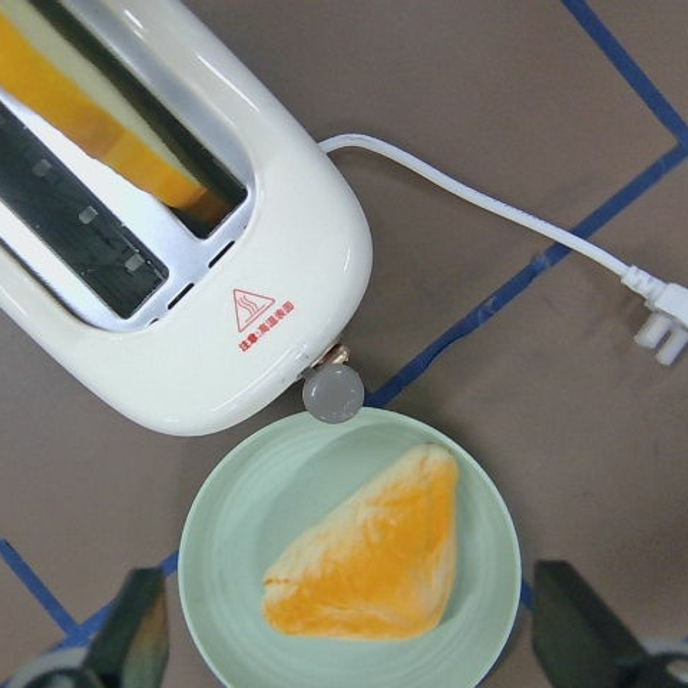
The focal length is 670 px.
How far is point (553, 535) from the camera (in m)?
0.401
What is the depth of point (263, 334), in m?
0.244
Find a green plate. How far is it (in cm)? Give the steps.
Pixel: (301, 465)
Edges: (181, 548), (518, 548)
Apparent span = 518 - 181 = 337 px
Real span ≈ 19.3 cm
Distance = focal length × real span / apparent span = 670 × 19.3 / 337 = 38.4 cm
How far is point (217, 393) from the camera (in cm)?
24.8
